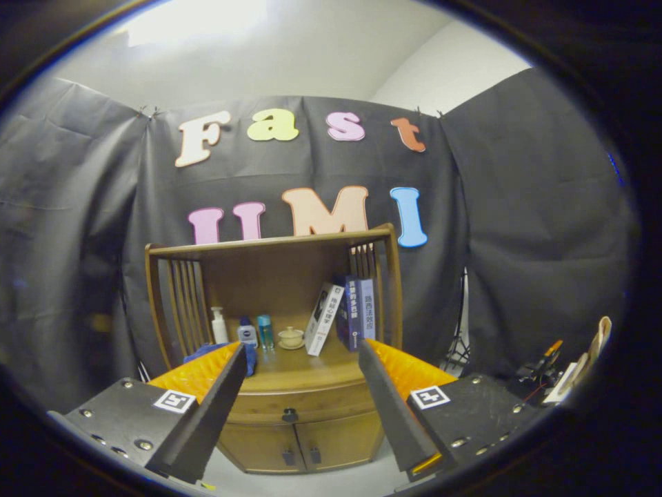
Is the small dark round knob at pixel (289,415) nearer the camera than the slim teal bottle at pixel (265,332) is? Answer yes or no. yes
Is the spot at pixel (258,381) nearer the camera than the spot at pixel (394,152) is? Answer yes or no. yes
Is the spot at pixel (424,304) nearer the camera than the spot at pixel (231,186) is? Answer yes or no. no
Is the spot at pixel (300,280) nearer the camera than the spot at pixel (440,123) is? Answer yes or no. yes
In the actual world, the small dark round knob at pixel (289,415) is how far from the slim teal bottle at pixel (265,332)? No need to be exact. 32 cm
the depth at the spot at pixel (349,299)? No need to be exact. 63 cm
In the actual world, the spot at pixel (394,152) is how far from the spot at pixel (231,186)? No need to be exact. 82 cm
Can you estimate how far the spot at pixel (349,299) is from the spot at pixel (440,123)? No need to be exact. 149 cm
